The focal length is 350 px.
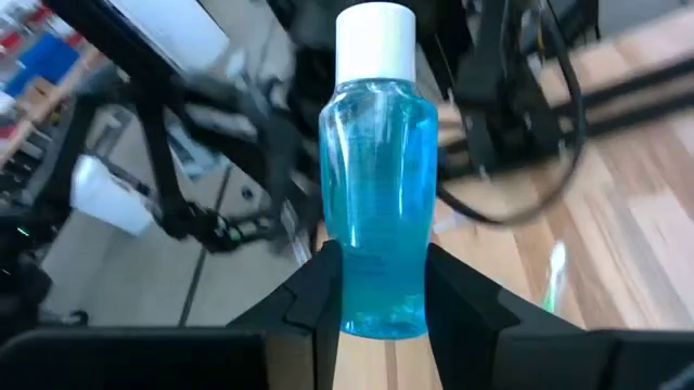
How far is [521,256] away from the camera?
447mm

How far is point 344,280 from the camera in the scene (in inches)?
3.80

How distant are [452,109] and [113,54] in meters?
0.52

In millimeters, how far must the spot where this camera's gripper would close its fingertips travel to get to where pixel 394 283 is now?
15

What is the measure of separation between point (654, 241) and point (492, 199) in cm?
18.4

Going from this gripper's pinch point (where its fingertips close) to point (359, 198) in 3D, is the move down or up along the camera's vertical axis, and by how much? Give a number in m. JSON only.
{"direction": "up", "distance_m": 0.018}

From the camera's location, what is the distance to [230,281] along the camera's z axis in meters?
1.93

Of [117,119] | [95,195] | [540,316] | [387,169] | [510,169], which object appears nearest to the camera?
[540,316]

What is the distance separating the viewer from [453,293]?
0.07 meters

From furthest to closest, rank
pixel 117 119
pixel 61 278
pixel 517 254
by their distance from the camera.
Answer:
pixel 117 119, pixel 61 278, pixel 517 254

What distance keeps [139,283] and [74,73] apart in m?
1.74

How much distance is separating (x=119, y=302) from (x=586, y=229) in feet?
9.04

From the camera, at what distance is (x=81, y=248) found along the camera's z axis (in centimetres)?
285.1

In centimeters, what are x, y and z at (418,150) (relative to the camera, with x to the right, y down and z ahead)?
(1.9, -1.2, 9.4)

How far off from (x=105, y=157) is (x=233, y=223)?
2.91 meters

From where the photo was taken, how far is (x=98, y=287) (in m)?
2.61

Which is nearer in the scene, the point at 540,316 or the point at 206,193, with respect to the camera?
the point at 540,316

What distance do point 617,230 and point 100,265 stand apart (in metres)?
3.33

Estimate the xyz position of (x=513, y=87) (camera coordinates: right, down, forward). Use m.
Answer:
(0.199, -0.131, 0.420)

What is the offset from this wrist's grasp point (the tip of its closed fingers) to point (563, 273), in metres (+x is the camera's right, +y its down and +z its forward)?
(0.244, 0.072, 0.302)

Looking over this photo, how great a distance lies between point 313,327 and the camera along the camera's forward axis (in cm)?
6.1

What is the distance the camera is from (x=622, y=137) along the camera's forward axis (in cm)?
46.2

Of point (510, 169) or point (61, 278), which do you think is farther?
point (61, 278)

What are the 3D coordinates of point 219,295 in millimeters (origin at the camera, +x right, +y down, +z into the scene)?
(-695, 538, 1908)

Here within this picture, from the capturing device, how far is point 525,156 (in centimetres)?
50.3

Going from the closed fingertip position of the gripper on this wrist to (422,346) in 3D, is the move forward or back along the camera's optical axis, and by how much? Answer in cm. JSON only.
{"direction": "forward", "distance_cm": 33.9}

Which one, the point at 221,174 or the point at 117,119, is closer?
the point at 221,174
